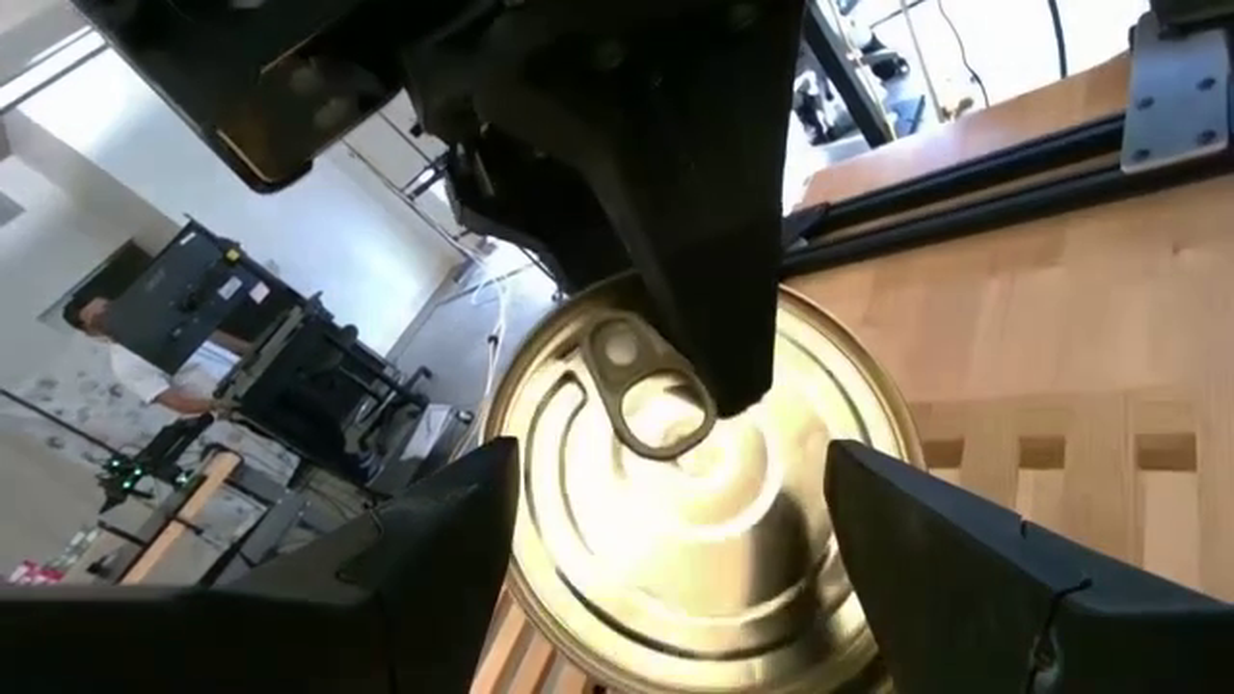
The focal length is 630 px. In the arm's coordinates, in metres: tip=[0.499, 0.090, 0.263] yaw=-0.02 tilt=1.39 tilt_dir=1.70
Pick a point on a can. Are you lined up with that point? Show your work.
Can: at (679, 581)
Going straight down, the gripper lands at: (758, 535)
Offset right in the picture: about -0.016 m
Offset up in the picture: about -0.005 m
Picture right, in the arm's axes = (cos(yaw), sin(yaw)) = (cos(-0.02), sin(-0.02)) = (1.000, -0.020)
Picture up, in the arm's axes = (-sin(yaw), cos(yaw)) = (0.020, 1.000)
Move = offset right * picture right + offset up * picture up = -0.016 * (1.000, -0.020) + (-0.005) * (0.020, 1.000) = (-0.016, -0.005) m
Goal = tip + move = (0.499, 0.090) + (-0.016, -0.005) = (0.483, 0.085) m
Length of the move = sqrt((-0.016)^2 + (-0.005)^2) = 0.017 m
Lined up (within 0.02 m)? 0.017 < 0.02, so yes
